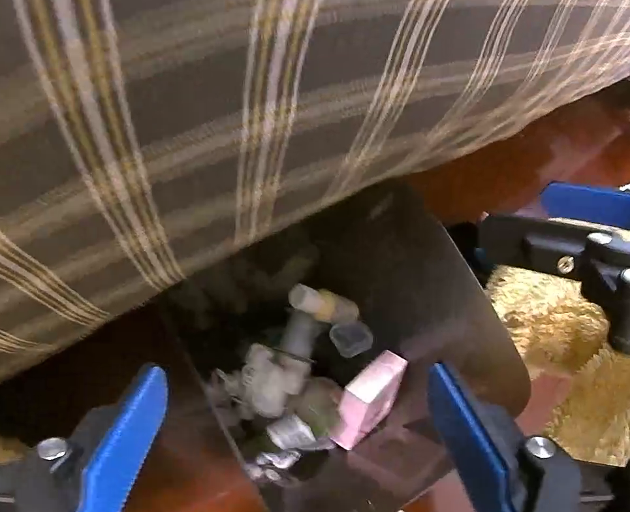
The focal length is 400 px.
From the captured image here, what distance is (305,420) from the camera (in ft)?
1.147

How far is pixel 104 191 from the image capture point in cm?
8.6

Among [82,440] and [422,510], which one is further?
[422,510]

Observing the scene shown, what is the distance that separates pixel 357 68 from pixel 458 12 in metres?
0.034

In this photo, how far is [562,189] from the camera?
0.527ft

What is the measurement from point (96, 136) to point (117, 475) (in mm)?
73

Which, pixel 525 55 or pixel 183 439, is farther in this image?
pixel 183 439

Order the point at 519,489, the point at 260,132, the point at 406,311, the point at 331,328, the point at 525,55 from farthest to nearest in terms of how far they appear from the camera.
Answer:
1. the point at 331,328
2. the point at 406,311
3. the point at 525,55
4. the point at 260,132
5. the point at 519,489

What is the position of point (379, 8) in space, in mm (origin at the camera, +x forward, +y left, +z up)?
(77, -15, 55)

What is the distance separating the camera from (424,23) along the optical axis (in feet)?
0.287

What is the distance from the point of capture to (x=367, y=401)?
314 millimetres

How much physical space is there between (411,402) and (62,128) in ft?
1.239

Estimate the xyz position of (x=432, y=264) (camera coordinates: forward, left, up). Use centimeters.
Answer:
(30.0, -9.0, -0.6)

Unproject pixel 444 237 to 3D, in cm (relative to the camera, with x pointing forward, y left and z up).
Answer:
(28.1, -9.4, 1.4)

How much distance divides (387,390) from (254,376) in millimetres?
120

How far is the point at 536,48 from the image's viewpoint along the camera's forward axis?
0.126 metres

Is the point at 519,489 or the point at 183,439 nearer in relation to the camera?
the point at 519,489

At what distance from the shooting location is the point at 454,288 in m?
0.289

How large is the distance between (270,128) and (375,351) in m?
0.319

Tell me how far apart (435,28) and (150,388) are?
0.121 meters

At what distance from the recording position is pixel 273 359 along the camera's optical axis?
359 millimetres

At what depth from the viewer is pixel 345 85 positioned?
9.8 cm

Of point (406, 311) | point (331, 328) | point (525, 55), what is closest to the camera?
point (525, 55)
